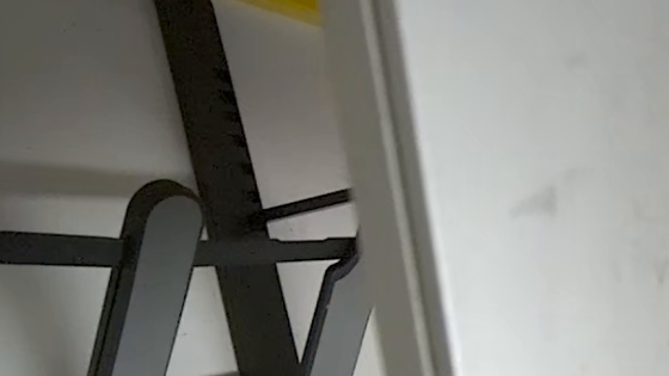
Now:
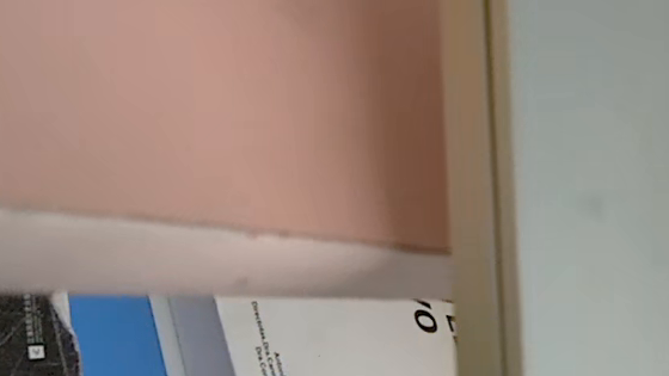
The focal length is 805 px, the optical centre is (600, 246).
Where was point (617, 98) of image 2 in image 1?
out of view
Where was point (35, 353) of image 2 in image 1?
out of view
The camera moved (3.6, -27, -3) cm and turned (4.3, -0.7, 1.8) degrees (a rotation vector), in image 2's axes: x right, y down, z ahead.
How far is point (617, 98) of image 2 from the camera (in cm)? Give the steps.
Same point in image 1: out of view, so can't triangulate
Depth by eye ≈ 9.4 cm
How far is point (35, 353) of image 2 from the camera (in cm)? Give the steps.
Same point in image 1: out of view, so can't triangulate
Depth by eye ≈ 28.4 cm
